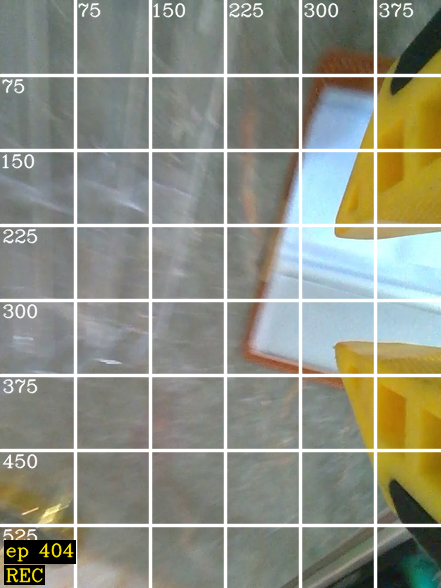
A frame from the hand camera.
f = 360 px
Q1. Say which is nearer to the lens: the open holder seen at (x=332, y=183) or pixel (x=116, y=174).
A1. The open holder seen at (x=332, y=183).

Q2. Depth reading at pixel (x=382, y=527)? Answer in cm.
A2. 28.8cm.

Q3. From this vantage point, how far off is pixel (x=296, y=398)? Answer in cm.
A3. 23.2cm.

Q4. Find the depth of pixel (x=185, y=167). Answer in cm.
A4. 16.7cm.

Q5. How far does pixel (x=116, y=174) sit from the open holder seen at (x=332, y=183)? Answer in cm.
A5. 10.2cm.

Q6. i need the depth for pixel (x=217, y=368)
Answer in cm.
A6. 23.5cm.

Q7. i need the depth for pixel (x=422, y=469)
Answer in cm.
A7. 5.7cm.

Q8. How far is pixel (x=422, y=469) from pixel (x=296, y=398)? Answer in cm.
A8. 18.0cm.

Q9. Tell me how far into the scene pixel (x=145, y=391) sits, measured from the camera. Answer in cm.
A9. 26.4cm.

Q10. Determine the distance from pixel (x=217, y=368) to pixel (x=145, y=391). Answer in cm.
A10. 6.5cm.

